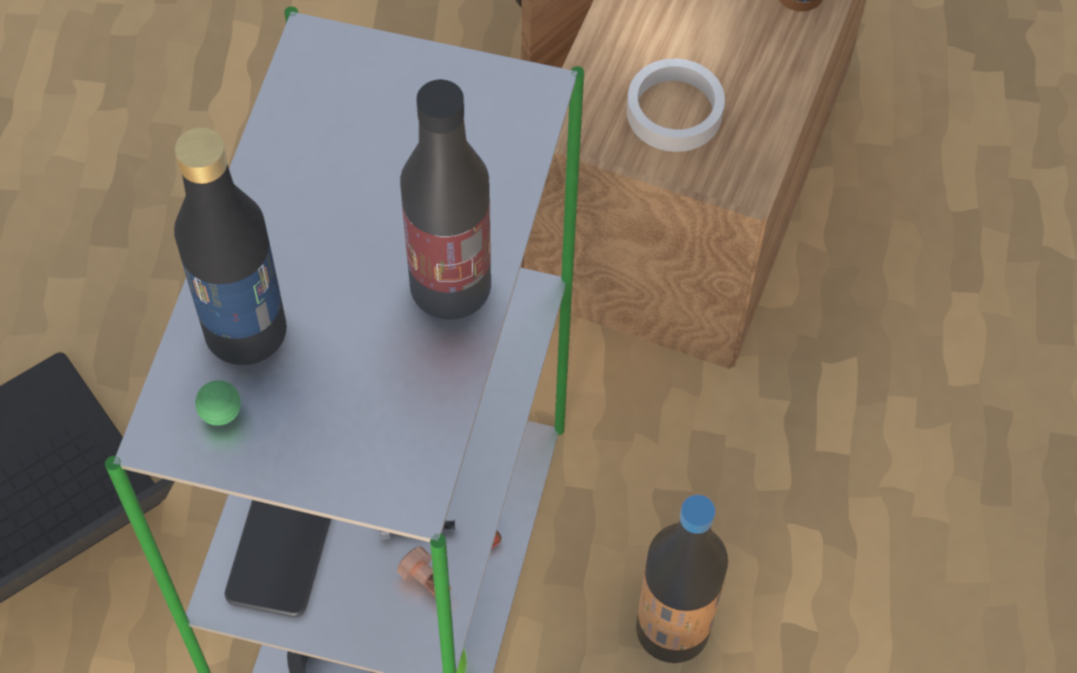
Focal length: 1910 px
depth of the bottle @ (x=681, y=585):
1.8 m.
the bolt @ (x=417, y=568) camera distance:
1.6 m.
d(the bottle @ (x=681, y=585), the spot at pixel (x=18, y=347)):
0.8 m.
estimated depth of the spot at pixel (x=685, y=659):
1.9 m.
